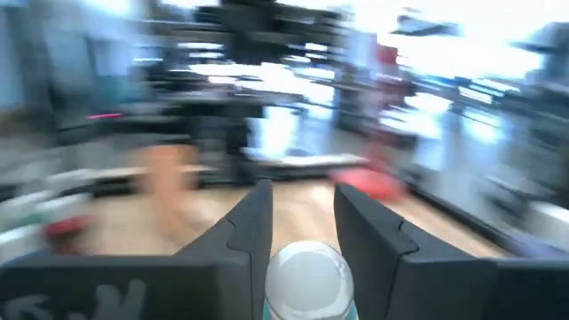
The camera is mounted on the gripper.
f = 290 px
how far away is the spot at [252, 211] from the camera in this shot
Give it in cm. 7.8
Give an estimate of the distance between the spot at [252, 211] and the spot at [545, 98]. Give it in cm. 302.0
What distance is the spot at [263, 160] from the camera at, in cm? 73.2
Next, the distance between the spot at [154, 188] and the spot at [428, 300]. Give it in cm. 46.1
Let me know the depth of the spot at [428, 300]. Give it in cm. 5.0
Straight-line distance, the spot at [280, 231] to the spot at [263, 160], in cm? 27.6
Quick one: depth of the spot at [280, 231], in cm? 48.7
